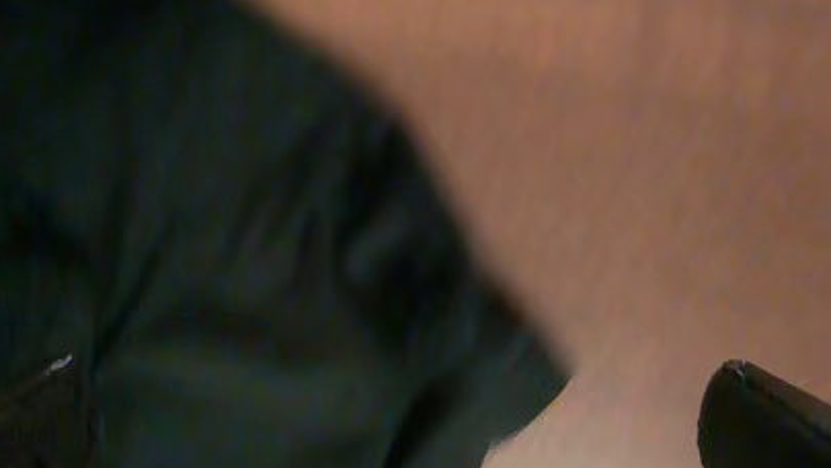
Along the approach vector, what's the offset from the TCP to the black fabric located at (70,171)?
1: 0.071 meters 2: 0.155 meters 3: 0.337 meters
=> 2
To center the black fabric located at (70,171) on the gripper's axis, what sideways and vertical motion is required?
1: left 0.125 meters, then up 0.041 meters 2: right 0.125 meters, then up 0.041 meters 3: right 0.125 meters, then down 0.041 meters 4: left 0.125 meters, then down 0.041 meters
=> 4
